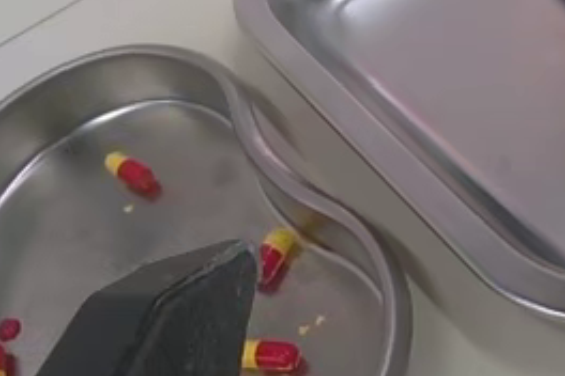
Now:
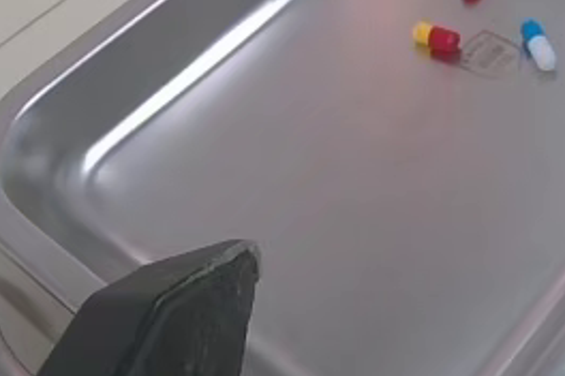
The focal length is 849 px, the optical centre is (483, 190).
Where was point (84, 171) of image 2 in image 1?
[334, 3]
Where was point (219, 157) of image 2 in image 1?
[455, 9]
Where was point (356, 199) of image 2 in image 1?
out of view
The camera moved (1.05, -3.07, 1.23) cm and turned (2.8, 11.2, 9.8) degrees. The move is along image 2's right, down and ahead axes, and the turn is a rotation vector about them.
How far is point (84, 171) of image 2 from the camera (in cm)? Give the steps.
In image 1: (334, 3)
Lens distortion: small
With the camera's turn undone = (334, 3) rotated by (-2.8, -11.2, -9.8) degrees = (129, 80)
Parallax in y = 80 - 171 = -91 px
Pixels from centre = 80 - 190 = -110 px
Depth = (focal length * move down - pixels from centre * move ahead) / parallax = (849 * (-3.07) - (-110) * 1.23) / (-91) = (-2606.43 - (-135.3)) / (-91) = -2471.13 / (-91) = 27.2 cm
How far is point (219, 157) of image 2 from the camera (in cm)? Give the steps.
In image 1: (455, 9)
Lens distortion: small
With the camera's turn undone = (455, 9) rotated by (-2.8, -11.2, -9.8) degrees = (260, 69)
Parallax in y = 69 - 157 = -88 px
Pixels from centre = 69 - 190 = -121 px
Depth = (focal length * move down - pixels from centre * move ahead) / parallax = (849 * (-3.07) - (-121) * 1.23) / (-88) = (-2606.43 - (-148.83)) / (-88) = -2457.6 / (-88) = 27.9 cm
